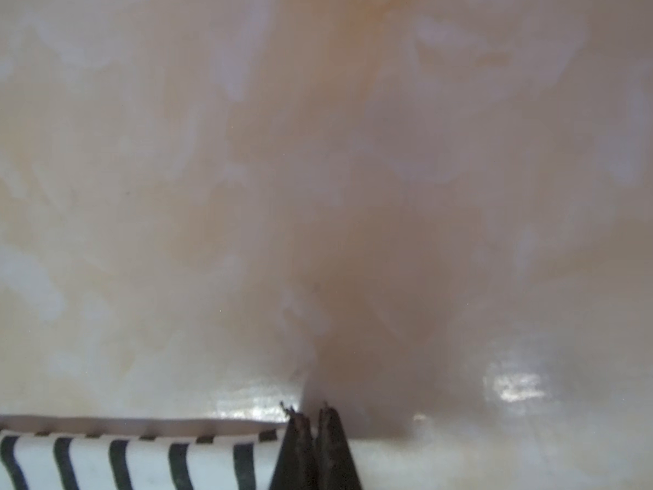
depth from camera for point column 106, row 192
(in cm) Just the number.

9.4

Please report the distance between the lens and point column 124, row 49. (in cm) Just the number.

8.4

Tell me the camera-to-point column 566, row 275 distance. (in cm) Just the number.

8.4

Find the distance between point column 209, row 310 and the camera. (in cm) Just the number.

9.8

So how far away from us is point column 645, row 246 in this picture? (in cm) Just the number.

8.1

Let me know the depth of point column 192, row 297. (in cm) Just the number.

9.7

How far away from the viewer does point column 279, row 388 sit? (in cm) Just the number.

10.1

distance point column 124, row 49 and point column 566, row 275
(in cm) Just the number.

11.4

